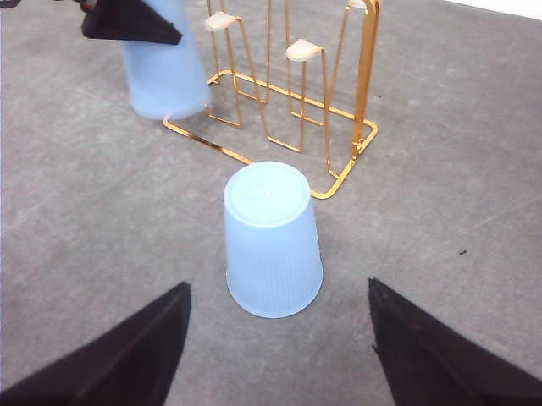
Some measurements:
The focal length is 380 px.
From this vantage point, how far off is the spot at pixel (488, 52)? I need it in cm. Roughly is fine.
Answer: 53 centimetres
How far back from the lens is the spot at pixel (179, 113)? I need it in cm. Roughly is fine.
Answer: 40 centimetres
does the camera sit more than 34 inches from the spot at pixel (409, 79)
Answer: no
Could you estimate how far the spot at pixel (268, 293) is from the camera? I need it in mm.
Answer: 281 millimetres
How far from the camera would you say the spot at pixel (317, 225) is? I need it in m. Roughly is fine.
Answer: 0.36 metres
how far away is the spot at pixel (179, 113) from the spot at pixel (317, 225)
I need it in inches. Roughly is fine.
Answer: 7 inches
